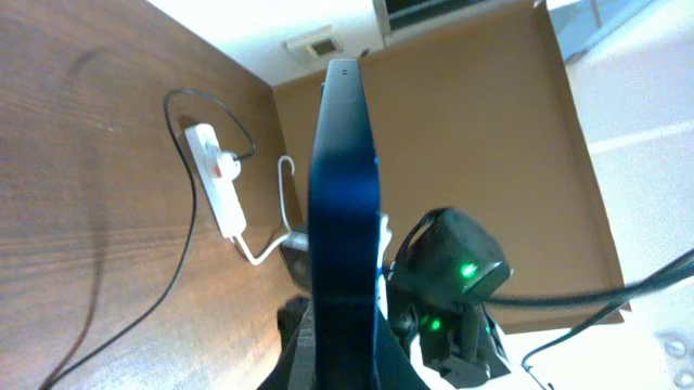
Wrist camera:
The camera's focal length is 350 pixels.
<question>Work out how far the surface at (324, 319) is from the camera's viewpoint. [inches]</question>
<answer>The depth is 2.6 inches.</answer>
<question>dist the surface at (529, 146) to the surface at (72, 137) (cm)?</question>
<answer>roughly 92.4 centimetres</answer>
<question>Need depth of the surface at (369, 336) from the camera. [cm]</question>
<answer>Roughly 6.8 centimetres from the viewpoint.</answer>
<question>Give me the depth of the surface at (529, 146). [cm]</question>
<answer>I'd estimate 89.2 centimetres.</answer>
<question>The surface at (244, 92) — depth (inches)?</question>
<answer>Approximately 34.6 inches.</answer>
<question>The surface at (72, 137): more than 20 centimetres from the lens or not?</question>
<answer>Yes.</answer>
